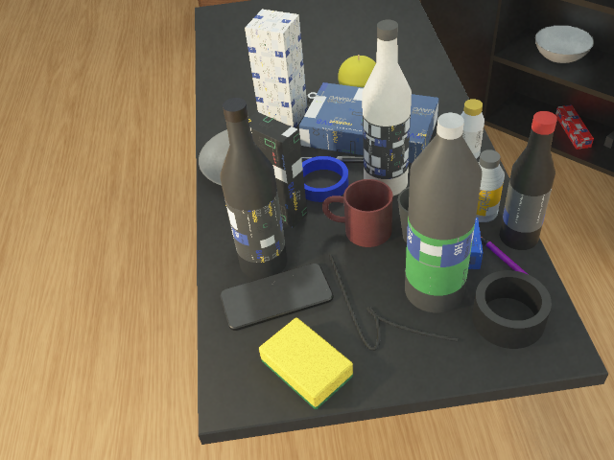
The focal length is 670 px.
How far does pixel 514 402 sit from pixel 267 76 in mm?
938

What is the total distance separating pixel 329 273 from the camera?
3.384 ft

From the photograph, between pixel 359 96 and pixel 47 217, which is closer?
pixel 359 96

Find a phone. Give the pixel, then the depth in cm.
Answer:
(275,296), 99.8 cm

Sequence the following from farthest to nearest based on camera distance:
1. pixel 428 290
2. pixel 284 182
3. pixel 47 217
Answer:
pixel 47 217
pixel 284 182
pixel 428 290

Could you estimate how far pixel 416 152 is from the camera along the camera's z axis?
1.174 metres

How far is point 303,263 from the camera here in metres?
1.051

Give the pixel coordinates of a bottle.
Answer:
(530,187)

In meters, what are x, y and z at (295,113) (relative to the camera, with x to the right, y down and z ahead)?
(-0.023, -0.222, 1.271)

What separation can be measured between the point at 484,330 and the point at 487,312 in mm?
31

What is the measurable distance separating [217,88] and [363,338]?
0.704m

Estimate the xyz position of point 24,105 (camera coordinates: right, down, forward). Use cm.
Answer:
(-108.0, -47.5, 255.6)

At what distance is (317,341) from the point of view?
0.907 meters

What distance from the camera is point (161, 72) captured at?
264.7 centimetres

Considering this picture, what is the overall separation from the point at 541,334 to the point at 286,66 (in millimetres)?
624

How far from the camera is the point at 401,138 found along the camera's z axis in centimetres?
105.8

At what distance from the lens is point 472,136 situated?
3.773ft

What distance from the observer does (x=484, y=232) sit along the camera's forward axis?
3.498ft

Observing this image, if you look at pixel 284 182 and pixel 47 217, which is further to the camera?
pixel 47 217
